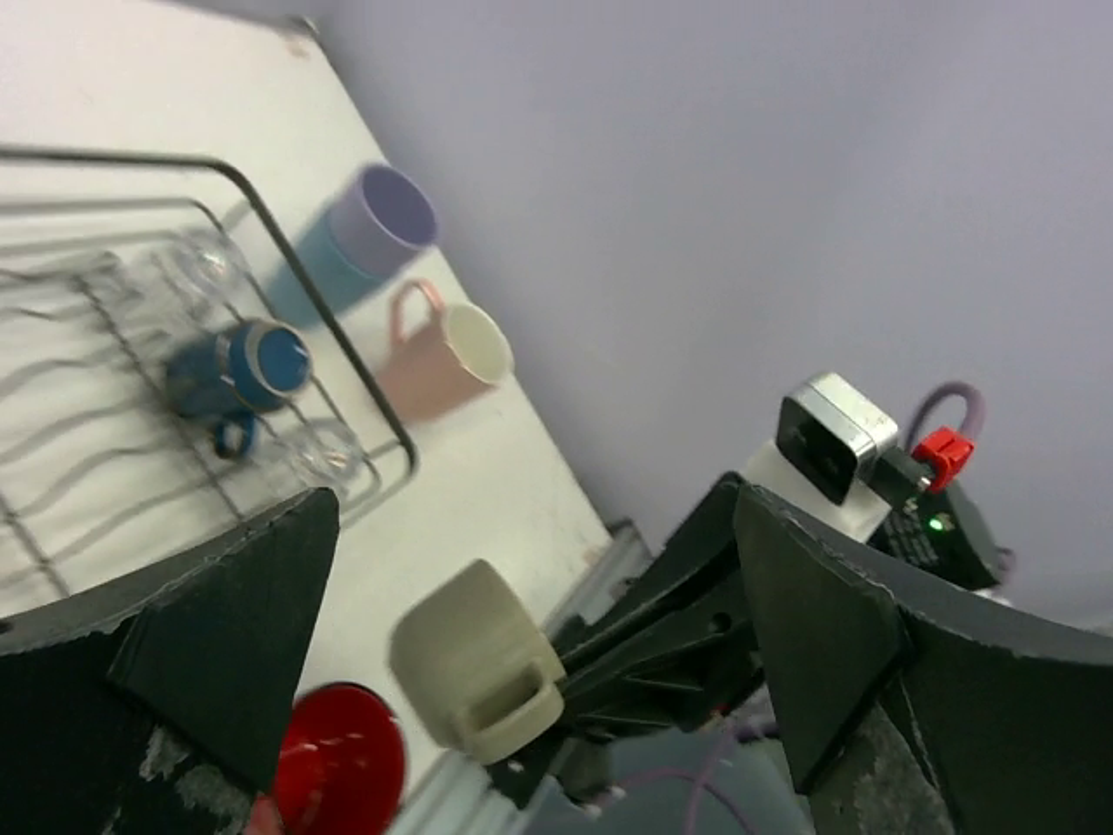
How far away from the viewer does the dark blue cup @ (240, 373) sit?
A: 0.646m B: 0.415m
B
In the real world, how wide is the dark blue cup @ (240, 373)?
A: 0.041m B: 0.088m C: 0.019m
B
